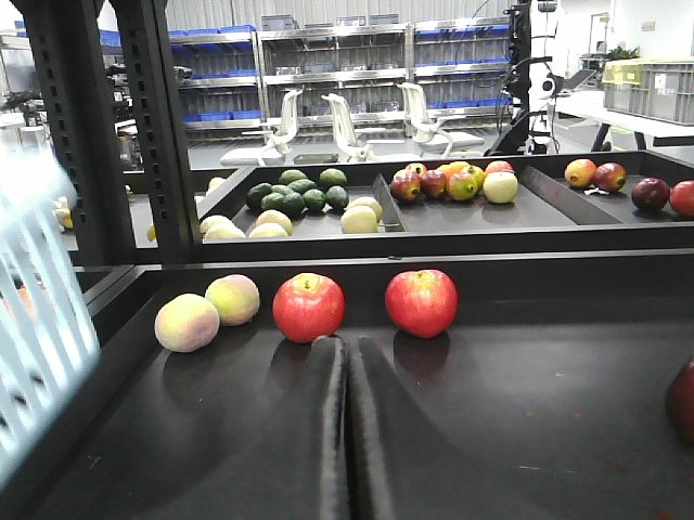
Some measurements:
the spot at pixel (42, 412) distance from lens - 0.38 metres
the spot at pixel (166, 343) distance from lens - 0.71 metres
the dark fruit @ (683, 400) distance from lens - 0.49 metres
the spot at pixel (620, 359) distance from lens - 0.66 metres
the spot at pixel (535, 434) distance from lens - 0.53 metres
the spot at pixel (625, 189) distance from lens - 1.40 metres
